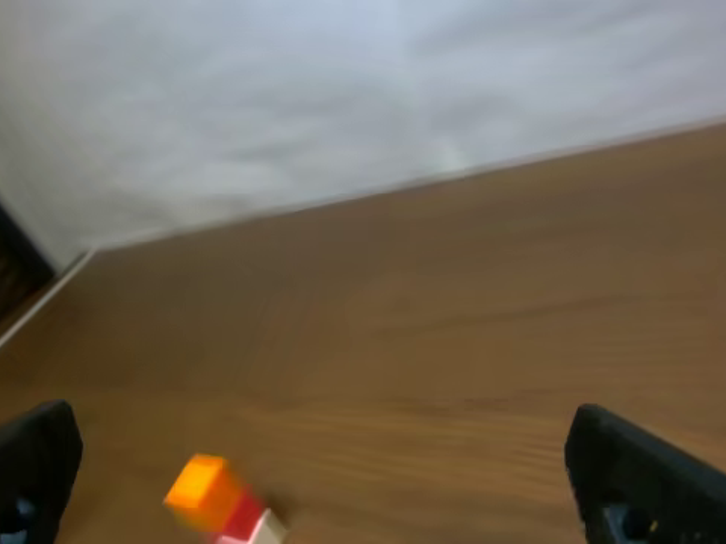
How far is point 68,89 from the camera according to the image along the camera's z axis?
785 mm

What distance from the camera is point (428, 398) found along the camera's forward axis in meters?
0.374

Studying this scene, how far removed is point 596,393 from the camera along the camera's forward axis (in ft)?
1.078

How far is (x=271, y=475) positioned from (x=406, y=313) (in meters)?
0.189

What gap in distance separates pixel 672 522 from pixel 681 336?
31.4 cm

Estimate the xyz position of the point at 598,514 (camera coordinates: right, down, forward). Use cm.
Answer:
(4.2, 4.3, 9.2)

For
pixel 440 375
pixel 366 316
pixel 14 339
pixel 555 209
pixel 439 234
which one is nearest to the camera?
pixel 440 375

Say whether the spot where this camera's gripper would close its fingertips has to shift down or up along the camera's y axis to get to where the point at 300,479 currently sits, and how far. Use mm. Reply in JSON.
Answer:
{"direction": "down", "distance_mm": 117}

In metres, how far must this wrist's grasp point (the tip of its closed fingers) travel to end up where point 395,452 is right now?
0.261

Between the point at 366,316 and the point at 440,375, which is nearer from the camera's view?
the point at 440,375

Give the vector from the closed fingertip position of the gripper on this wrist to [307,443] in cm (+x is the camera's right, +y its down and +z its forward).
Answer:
(-3.4, 10.0, 27.6)

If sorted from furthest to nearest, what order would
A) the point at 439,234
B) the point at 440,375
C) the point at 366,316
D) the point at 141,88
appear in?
1. the point at 141,88
2. the point at 439,234
3. the point at 366,316
4. the point at 440,375

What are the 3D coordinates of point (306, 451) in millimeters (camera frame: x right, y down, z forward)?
(-43, 135, 368)

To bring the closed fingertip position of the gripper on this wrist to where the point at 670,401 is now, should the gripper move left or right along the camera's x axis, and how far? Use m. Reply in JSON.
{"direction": "right", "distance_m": 0.189}

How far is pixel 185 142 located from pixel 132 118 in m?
0.100

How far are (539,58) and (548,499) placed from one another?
456 mm

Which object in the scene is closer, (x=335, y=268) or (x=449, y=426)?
(x=449, y=426)

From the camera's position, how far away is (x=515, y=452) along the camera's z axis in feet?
1.027

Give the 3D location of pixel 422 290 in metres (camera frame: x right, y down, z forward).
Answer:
(0.056, 0.019, 0.489)

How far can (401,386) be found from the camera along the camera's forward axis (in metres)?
0.395

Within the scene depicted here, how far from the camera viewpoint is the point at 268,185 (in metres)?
0.788

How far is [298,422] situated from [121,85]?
2.086 feet

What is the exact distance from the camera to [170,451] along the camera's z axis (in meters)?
0.427

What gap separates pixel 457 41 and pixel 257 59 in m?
0.261

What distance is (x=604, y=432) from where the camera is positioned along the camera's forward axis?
0.298ft

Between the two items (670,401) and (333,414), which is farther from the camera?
(333,414)

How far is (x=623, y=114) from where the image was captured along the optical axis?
1.850ft
